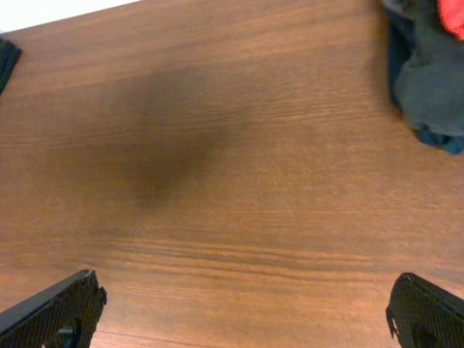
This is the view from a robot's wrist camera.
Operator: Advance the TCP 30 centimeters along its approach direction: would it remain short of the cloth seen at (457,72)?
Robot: no
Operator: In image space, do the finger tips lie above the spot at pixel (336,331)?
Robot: yes
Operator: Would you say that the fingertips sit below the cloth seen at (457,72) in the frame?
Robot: yes
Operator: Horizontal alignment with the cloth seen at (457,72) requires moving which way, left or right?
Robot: right
